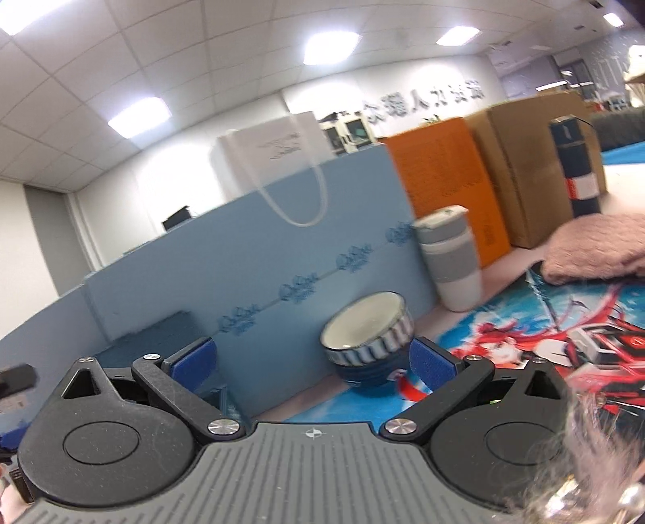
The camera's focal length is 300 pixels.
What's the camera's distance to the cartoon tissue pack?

This photo doesn't show any cartoon tissue pack.

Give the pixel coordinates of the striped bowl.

column 369, row 337

